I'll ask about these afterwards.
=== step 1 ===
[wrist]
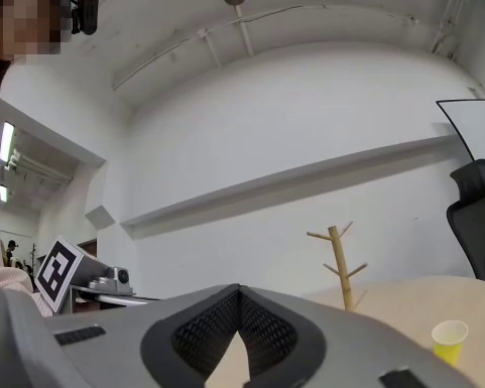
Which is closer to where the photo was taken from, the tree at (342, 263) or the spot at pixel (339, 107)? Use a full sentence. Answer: Between the spot at pixel (339, 107) and the tree at (342, 263), the nearer to the camera turns out to be the tree at (342, 263).
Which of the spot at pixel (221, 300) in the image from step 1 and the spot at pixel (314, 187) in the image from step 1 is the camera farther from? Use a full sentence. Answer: Between the spot at pixel (221, 300) in the image from step 1 and the spot at pixel (314, 187) in the image from step 1, the one lying at greater depth is the spot at pixel (314, 187) in the image from step 1.
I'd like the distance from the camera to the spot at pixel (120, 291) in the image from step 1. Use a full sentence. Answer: The spot at pixel (120, 291) in the image from step 1 has a depth from the camera of 5.4 inches.
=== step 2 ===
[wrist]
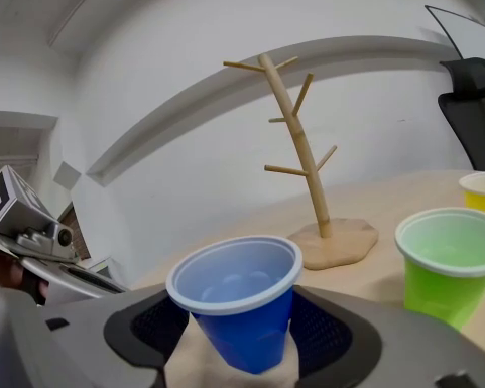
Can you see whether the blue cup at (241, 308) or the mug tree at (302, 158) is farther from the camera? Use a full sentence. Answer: In terms of distance to the camera, between the blue cup at (241, 308) and the mug tree at (302, 158) the larger belongs to the mug tree.
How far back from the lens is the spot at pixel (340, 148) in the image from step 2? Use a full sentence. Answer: By my estimate, the spot at pixel (340, 148) in the image from step 2 is 28.9 inches from the camera.
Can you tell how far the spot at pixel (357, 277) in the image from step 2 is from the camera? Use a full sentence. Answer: The spot at pixel (357, 277) in the image from step 2 has a depth from the camera of 5.2 inches.
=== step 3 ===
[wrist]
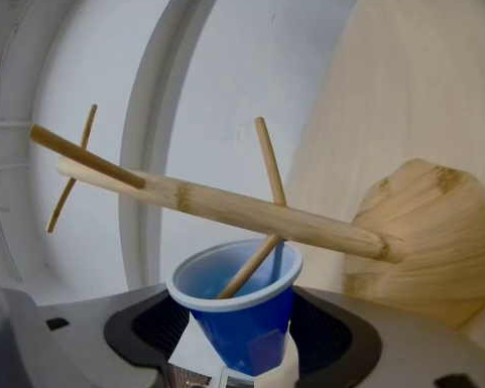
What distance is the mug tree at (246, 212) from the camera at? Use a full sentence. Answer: The range from the camera to the mug tree at (246, 212) is 3.4 inches.
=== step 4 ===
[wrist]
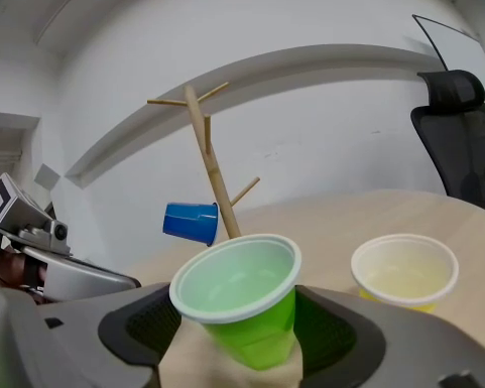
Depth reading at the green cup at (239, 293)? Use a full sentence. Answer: From the viewpoint of this photo, the green cup at (239, 293) is 4.1 inches away.
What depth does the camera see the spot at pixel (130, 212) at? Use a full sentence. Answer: The camera sees the spot at pixel (130, 212) at a depth of 37.1 inches.
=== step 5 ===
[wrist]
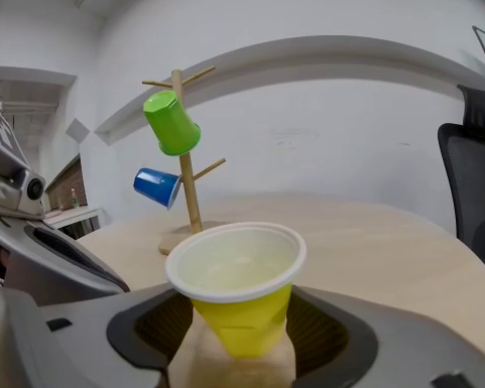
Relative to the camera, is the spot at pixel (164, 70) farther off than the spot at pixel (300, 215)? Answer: Yes
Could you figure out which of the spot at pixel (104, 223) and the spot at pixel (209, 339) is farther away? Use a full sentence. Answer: Of the two, the spot at pixel (104, 223) and the spot at pixel (209, 339), the farther is the spot at pixel (104, 223).
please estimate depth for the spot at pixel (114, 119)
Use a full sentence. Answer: The range from the camera to the spot at pixel (114, 119) is 39.1 inches.
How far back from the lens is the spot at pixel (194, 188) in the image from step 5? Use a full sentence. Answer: Measured from the camera, the spot at pixel (194, 188) in the image from step 5 is 11.0 inches away.
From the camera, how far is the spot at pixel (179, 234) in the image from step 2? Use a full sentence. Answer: Looking through the camera, the spot at pixel (179, 234) in the image from step 2 is about 38.3 inches away.
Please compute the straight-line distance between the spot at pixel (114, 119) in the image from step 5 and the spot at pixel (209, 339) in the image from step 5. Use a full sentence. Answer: The vector from the spot at pixel (114, 119) in the image from step 5 to the spot at pixel (209, 339) in the image from step 5 has a length of 62.1 inches.
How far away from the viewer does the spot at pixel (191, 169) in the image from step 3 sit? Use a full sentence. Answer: The image puts the spot at pixel (191, 169) in the image from step 3 at a depth of 27.5 inches.
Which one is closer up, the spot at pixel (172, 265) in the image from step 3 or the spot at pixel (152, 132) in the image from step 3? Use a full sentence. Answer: From the camera's viewpoint, the closer of the spot at pixel (172, 265) in the image from step 3 and the spot at pixel (152, 132) in the image from step 3 is the spot at pixel (152, 132) in the image from step 3.
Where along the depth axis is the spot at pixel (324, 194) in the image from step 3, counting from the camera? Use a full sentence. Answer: The estimated depth of the spot at pixel (324, 194) in the image from step 3 from the camera is 11.2 inches.
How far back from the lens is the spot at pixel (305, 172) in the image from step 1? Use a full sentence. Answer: The depth of the spot at pixel (305, 172) in the image from step 1 is 37.6 inches.
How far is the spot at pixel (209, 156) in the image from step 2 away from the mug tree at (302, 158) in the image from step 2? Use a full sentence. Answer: Measured in 3D, the distance from the spot at pixel (209, 156) in the image from step 2 to the mug tree at (302, 158) in the image from step 2 is 28.5 inches.
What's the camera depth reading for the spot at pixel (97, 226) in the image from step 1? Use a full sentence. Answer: Seen from the camera, the spot at pixel (97, 226) in the image from step 1 lies at a depth of 44.8 inches.
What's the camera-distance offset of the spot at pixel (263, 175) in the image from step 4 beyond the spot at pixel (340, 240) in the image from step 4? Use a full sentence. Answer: From the camera, the spot at pixel (263, 175) in the image from step 4 is more distant than the spot at pixel (340, 240) in the image from step 4 by 22.4 inches.
